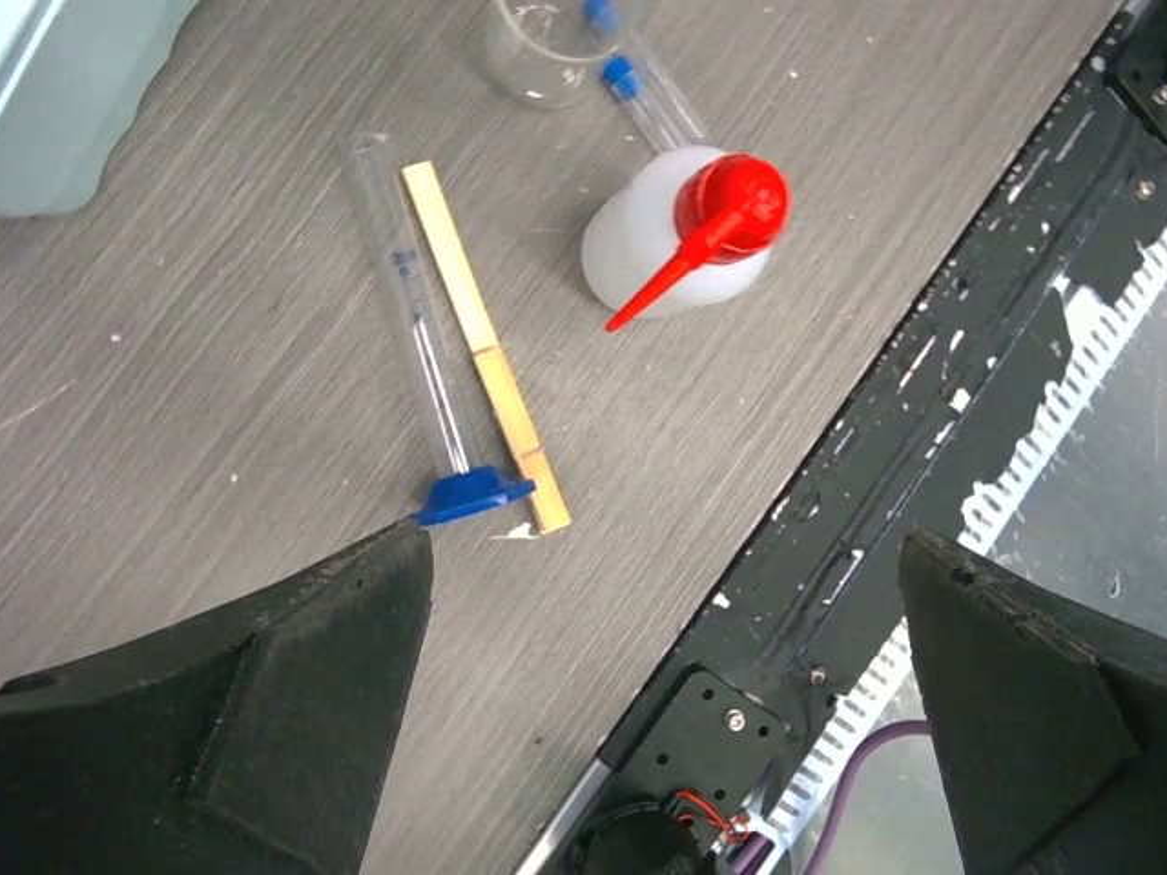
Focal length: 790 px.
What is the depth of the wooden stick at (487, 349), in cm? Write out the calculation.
True size ≈ 17.4 cm
Endpoints: (416, 165), (556, 529)
Size in the image = √((556 - 416)² + (529 - 165)²) = 390 px
Depth = focal length · true size / size in the image = 790 · 17.4 / 390 = 35.2 cm
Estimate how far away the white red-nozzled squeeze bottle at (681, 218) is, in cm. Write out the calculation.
True size ≈ 5.6 cm
Endpoints: (664, 154), (705, 303)
Size in the image = √((705 - 664)² + (303 - 154)²) = 155 px
Depth = focal length · true size / size in the image = 790 · 5.6 / 155 = 28.5 cm
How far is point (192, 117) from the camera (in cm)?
32.4
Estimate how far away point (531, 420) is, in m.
0.378
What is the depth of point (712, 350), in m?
0.402
